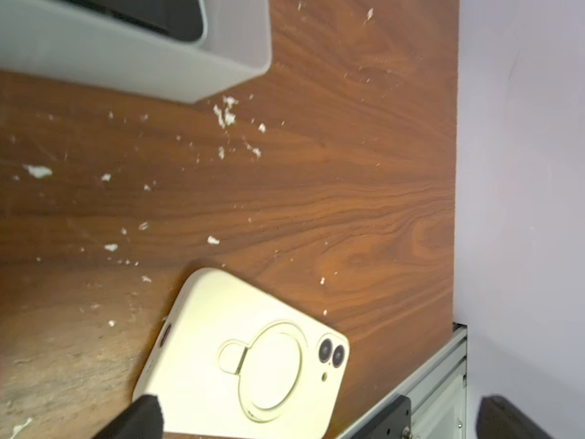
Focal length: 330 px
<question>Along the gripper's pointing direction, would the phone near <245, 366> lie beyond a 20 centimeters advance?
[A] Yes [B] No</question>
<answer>B</answer>
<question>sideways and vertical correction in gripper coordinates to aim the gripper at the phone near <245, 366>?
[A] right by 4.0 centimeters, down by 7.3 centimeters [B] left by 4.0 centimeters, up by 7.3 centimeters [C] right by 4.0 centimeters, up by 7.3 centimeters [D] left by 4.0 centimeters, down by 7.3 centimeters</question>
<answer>D</answer>
